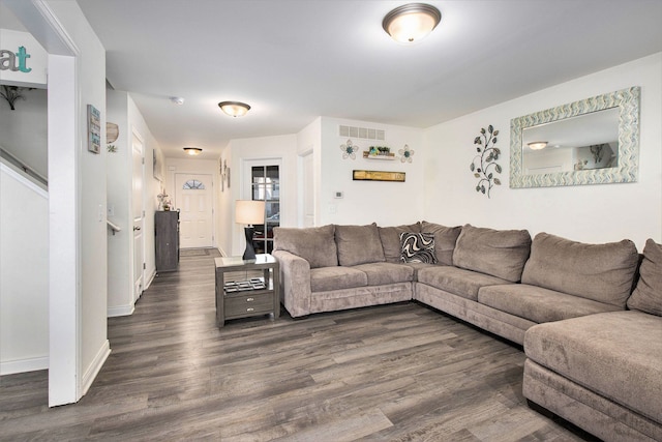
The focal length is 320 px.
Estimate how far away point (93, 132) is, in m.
2.225
